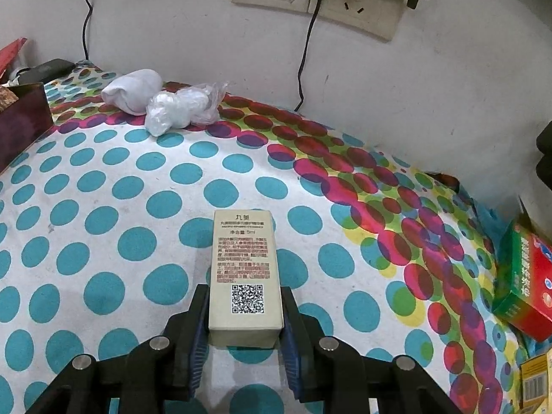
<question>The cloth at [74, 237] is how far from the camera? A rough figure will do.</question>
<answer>approx. 14cm</answer>
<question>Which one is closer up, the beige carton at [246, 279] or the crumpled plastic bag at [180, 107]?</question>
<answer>the beige carton</answer>
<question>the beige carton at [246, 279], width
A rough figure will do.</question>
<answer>approx. 3cm</answer>
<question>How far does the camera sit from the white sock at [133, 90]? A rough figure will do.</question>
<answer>approx. 21cm</answer>
